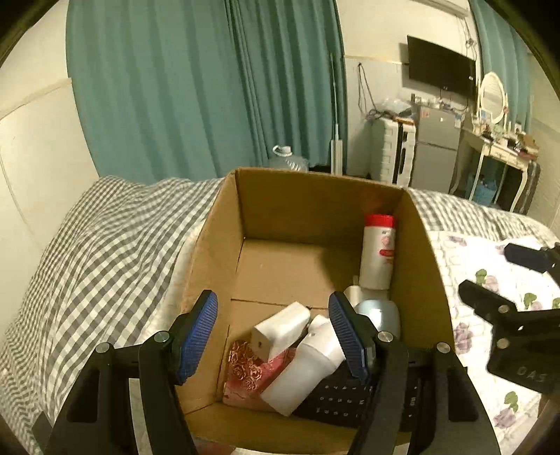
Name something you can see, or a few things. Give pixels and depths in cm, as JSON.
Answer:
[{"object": "white charger plug", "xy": [280, 330], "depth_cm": 16.8}, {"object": "pink patterned packet", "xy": [252, 374], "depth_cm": 17.6}, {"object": "pale blue rounded bottle", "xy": [379, 315], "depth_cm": 17.2}, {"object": "grey checked sheet", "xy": [97, 251], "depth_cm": 24.0}, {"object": "red cap", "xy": [379, 220], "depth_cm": 19.8}, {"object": "open cardboard box", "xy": [315, 195], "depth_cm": 21.6}]

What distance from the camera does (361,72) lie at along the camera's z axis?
1.304 meters

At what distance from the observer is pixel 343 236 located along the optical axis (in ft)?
0.832

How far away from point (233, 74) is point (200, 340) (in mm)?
1995

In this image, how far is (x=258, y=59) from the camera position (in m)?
1.449

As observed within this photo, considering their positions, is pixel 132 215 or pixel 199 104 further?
pixel 199 104

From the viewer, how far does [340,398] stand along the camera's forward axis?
130mm

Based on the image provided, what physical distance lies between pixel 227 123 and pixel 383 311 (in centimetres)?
169.1

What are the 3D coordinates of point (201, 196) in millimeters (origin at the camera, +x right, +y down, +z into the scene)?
(-141, -86, 411)

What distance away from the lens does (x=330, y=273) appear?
248 mm

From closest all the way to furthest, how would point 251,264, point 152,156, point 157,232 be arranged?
point 251,264
point 157,232
point 152,156

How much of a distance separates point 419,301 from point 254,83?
2.107m

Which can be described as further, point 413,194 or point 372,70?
point 372,70

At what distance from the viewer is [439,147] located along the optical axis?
3.825 feet

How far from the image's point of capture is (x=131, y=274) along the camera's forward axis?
10.05 inches

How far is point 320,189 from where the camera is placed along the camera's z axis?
21.0cm

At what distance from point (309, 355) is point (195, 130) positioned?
1.337 meters

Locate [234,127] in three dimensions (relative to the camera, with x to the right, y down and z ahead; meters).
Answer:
(-0.312, -0.931, 1.601)
